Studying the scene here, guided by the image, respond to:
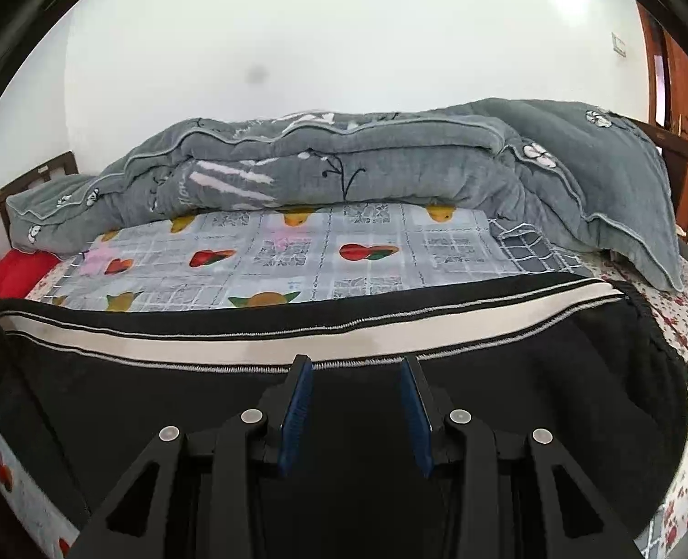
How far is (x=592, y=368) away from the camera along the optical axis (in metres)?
0.145

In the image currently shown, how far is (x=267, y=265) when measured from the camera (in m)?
0.377

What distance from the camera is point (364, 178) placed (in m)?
0.428

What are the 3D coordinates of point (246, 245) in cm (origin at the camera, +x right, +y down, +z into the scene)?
(-15.7, -5.5, 43.2)

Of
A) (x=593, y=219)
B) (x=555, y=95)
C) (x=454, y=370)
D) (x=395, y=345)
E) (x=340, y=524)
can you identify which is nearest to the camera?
(x=340, y=524)

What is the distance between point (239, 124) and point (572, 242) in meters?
0.707

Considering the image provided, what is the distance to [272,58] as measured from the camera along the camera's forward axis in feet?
1.878

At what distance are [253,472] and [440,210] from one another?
0.467 metres

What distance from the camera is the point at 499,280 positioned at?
9.74 inches

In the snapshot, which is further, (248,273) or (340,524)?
(248,273)

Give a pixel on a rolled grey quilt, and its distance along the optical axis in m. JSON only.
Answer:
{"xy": [351, 164], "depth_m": 0.424}

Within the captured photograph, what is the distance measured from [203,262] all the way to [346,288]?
9.41 inches

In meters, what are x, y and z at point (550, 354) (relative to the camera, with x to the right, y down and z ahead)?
(0.165, 0.058, 0.176)

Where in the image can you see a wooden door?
(684, 95)

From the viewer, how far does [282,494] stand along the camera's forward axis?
5.16 inches

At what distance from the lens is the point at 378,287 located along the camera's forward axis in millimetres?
316

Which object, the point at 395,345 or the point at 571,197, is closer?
the point at 395,345

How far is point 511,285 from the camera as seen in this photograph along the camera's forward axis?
239mm

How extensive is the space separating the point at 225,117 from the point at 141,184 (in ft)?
1.029
